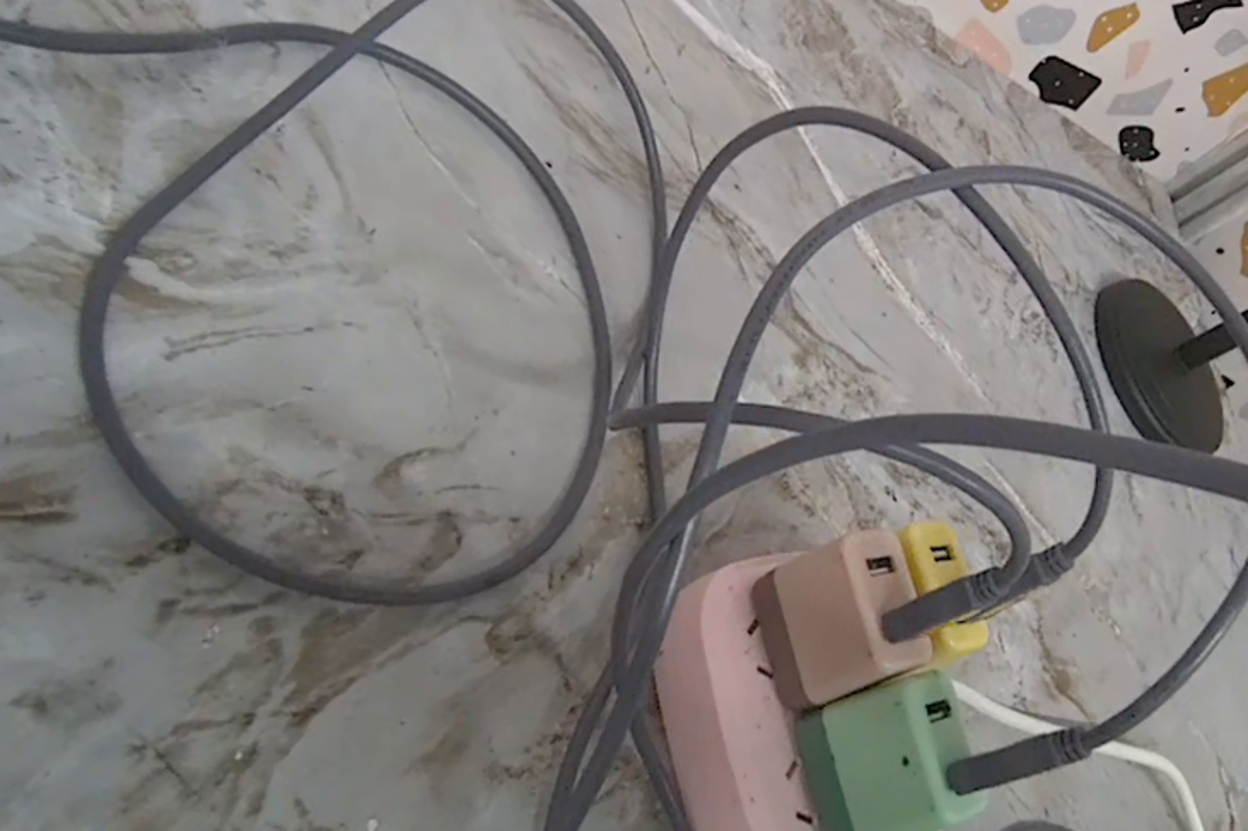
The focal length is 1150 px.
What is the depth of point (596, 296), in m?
0.404
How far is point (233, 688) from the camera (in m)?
0.275
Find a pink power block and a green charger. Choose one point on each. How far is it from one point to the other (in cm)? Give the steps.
Pink power block: at (724, 720), depth: about 33.5 cm
Green charger: at (883, 741), depth: about 33.1 cm
Difference in the image plane: about 4.6 cm
Depth difference = 33.5 - 33.1 = 0.4 cm
Distance = sqrt(difference in the image plane^2 + depth difference^2) = sqrt(4.6^2 + 0.4^2) = 4.6 cm
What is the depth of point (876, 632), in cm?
32.7
